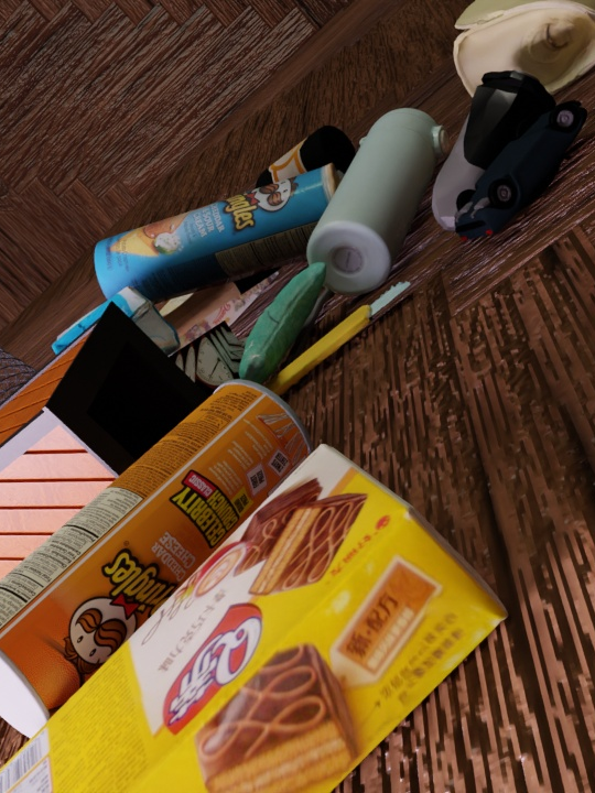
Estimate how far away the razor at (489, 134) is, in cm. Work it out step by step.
Edges: (536, 79), (431, 210)
Real span across the view ≈ 11.9 cm
Span in the image = √((536 - 431)² + (210 - 79)²) = 168 px
Focal length ≈ 1010 px
Depth = focal length × real span / span in the image = 1010 × 11.9 / 168 = 71.5 cm
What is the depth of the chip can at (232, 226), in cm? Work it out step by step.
Edges: (94, 273), (333, 194)
Real span across the view ≈ 22.7 cm
Span in the image = √((333 - 94)² + (273 - 194)²) = 252 px
Depth = focal length × real span / span in the image = 1010 × 22.7 / 252 = 91.0 cm
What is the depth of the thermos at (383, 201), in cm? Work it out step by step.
Edges: (421, 111), (330, 291)
Real span across the view ≈ 16.3 cm
Span in the image = √((421 - 330)² + (291 - 111)²) = 202 px
Depth = focal length × real span / span in the image = 1010 × 16.3 / 202 = 81.5 cm
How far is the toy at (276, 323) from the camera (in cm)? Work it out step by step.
Edges: (319, 262), (245, 380)
Real span across the view ≈ 10.4 cm
Span in the image = √((319 - 245)² + (380 - 262)²) = 139 px
Depth = focal length × real span / span in the image = 1010 × 10.4 / 139 = 75.6 cm
